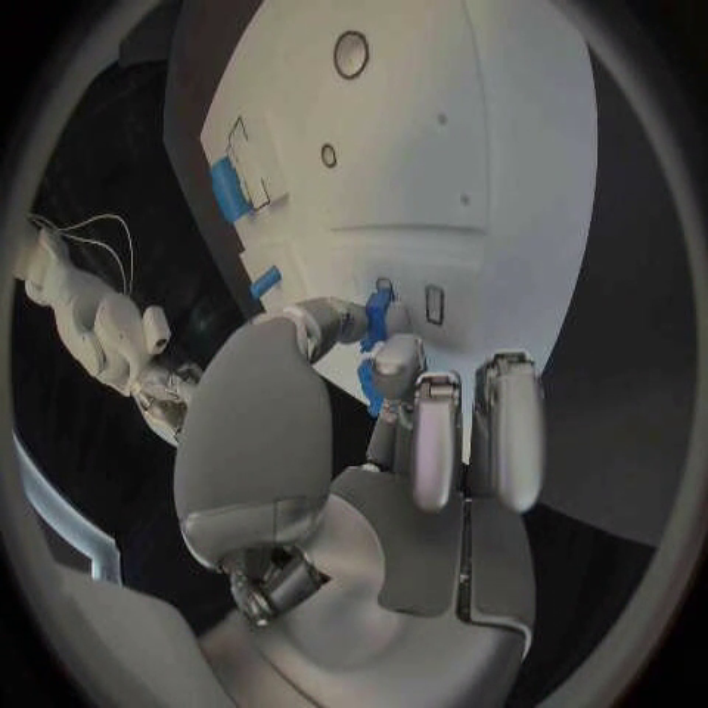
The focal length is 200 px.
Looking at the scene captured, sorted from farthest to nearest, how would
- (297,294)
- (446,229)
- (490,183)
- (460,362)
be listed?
(297,294), (460,362), (446,229), (490,183)

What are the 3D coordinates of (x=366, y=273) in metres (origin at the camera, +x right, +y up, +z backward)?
(0.006, 0.049, -0.146)

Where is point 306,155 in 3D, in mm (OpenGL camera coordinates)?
(-36, 111, -111)

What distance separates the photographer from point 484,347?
0.390 ft

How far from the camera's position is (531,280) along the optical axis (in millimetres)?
77

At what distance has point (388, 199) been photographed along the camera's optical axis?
0.10 metres

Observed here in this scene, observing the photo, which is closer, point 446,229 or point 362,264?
point 446,229

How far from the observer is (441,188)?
7.9cm

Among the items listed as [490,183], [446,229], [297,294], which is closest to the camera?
[490,183]

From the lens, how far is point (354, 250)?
141mm

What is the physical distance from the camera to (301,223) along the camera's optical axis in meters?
0.16

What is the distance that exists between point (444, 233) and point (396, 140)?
46 millimetres

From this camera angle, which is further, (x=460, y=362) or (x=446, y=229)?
(x=460, y=362)

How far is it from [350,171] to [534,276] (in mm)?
111

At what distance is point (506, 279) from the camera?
86 mm

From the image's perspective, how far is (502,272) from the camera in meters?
0.09

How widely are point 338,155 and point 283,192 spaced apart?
2.75 inches

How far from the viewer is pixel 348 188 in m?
0.11

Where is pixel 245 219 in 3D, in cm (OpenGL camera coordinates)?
(-14.9, 14.4, -22.1)

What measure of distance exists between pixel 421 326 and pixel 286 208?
143 millimetres

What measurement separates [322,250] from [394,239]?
0.07 m

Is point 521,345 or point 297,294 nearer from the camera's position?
point 521,345

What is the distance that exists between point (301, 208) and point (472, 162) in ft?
0.43
